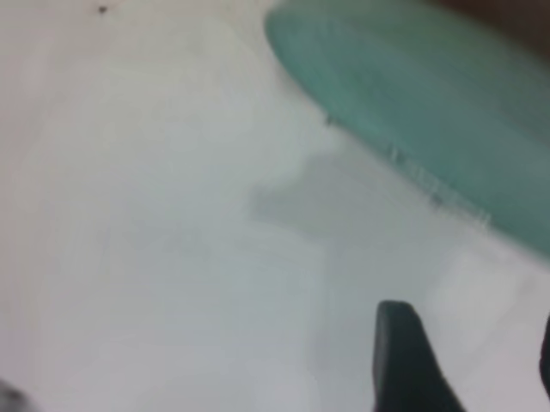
What depth would a depth sensor at the camera report for the surface at (524, 184)?
(1) 30.3cm
(2) 10.9cm
(3) 21.5cm
(4) 15.3cm
1
Looking at this photo, what's the depth of the surface at (305, 71)?
(1) 31.7cm
(2) 14.5cm
(3) 6.6cm
(4) 69.5cm
1
If I'm looking through this camera, how far away is the surface at (466, 61)?
(1) 50.3cm
(2) 86.4cm
(3) 29.3cm
(4) 17.1cm
3
how far away is the surface at (305, 71) from the surface at (247, 394)
(1) 21.9cm
(2) 43.8cm
(3) 10.9cm
(4) 5.4cm
1
